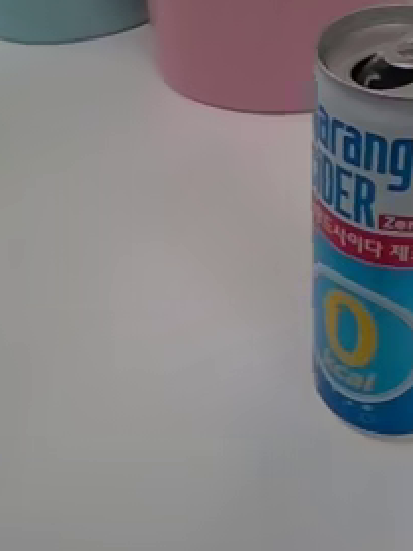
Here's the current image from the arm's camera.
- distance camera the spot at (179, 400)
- 28.5 cm
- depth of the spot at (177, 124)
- 41.7 cm
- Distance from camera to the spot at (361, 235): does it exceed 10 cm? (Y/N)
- Y
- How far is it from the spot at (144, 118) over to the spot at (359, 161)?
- 24.5 cm
